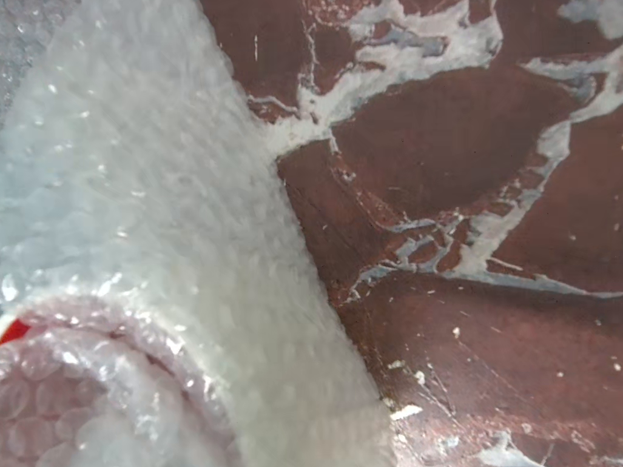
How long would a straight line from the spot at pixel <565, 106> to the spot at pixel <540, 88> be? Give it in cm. 0.9
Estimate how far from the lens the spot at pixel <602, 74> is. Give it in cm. 13.4
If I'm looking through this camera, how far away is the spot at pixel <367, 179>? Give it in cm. 15.6
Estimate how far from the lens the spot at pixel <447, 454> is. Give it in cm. 15.0
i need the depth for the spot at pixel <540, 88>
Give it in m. 0.138
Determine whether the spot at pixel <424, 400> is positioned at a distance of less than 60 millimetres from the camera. no
